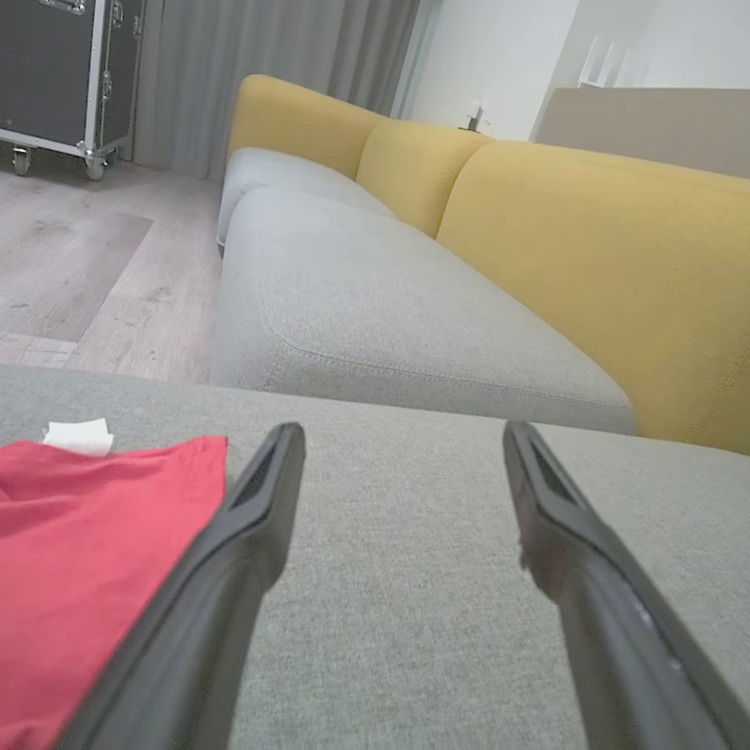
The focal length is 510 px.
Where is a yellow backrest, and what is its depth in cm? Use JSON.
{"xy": [726, 284], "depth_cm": 68.8}
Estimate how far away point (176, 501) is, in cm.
20.9
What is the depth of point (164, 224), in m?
1.970
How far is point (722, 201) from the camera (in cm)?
73.5
